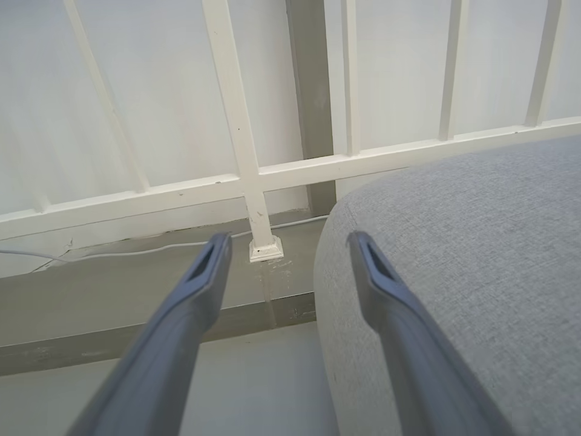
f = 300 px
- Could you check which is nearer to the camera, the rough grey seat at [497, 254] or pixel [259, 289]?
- The rough grey seat at [497, 254] is closest.
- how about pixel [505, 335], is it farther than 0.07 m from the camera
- yes
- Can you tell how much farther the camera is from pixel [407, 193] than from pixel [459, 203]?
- My estimate is 0.04 m.
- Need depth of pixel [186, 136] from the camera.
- That's 0.75 m.
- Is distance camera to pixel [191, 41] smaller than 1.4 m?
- yes
